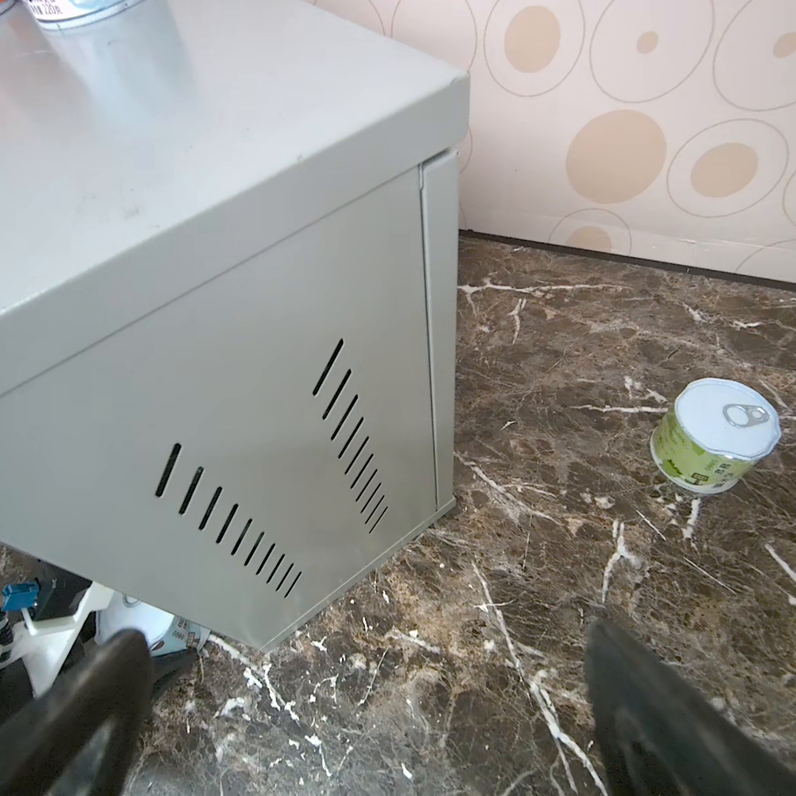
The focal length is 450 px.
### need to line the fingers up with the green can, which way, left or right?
right

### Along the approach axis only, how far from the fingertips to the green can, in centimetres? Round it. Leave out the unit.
25

